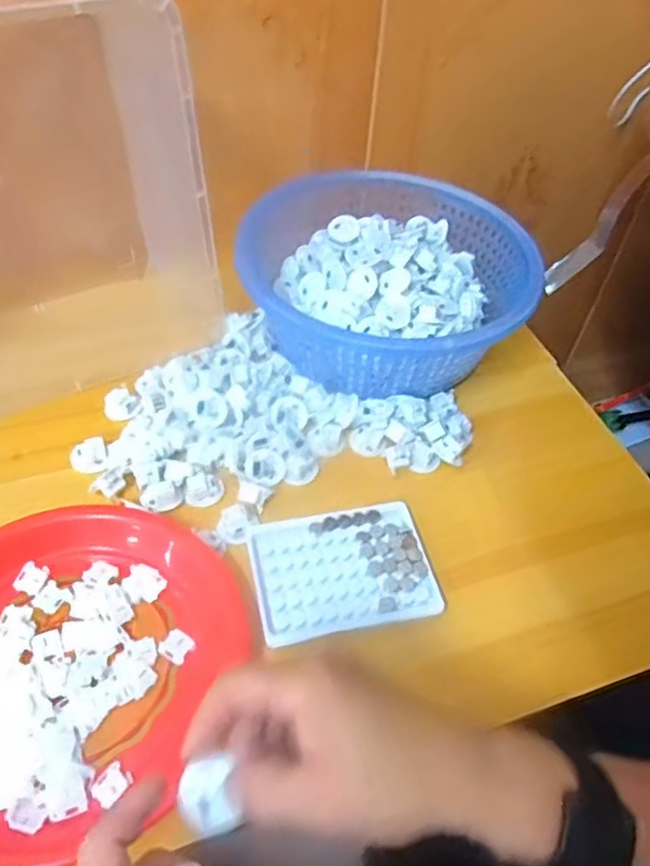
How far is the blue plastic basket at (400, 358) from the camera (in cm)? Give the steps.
Opposite edges: (237, 275), (544, 275)
Physical size ≈ 29.7 cm
Size in pixels = 544 − 237 = 307 px
Focal length ≈ 670 px
Depth = focal length × physical size / size in pixels = 670 × 29.7 / 307 = 64.8 cm
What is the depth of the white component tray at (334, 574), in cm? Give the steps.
Opposite edges: (255, 590), (427, 554)
Physical size ≈ 13.0 cm
Size in pixels = √((427 − 255)² + (590 − 554)²) = 176 px
Depth = focal length × physical size / size in pixels = 670 × 13.0 / 176 = 49.5 cm
